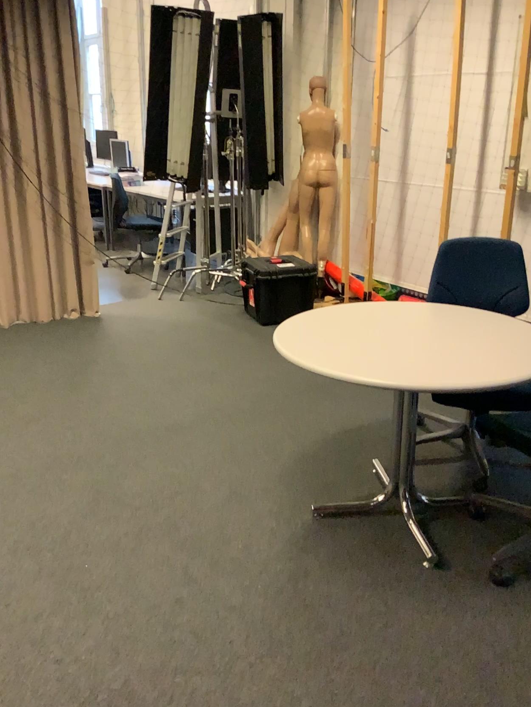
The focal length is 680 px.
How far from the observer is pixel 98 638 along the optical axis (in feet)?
6.66

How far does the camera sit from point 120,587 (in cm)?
224

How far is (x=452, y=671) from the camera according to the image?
1.95 meters

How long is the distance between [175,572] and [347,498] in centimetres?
82

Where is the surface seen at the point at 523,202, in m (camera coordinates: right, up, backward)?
(1.54, 0.91, -4.06)

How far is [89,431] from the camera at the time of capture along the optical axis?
331 cm

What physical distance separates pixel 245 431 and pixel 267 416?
216mm

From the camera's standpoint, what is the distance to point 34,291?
16.1 feet

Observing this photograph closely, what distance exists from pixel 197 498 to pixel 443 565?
98 cm

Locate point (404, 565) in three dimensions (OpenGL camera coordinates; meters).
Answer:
(0.48, -0.73, -2.38)

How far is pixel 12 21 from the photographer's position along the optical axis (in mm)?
4347

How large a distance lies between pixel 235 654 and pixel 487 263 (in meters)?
2.01

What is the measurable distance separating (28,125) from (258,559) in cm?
352

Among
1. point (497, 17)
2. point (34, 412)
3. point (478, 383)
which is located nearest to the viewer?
point (478, 383)

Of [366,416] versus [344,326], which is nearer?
[344,326]

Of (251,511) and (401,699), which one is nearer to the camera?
(401,699)

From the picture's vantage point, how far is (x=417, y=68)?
193 inches

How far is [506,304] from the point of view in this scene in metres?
3.06

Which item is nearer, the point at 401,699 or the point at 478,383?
the point at 401,699

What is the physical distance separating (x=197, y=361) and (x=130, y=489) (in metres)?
1.50

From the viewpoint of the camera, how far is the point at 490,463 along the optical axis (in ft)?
10.1

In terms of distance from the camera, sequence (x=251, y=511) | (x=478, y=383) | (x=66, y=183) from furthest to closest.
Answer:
(x=66, y=183) → (x=251, y=511) → (x=478, y=383)

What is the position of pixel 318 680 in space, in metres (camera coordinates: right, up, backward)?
(0.15, -0.90, -1.90)
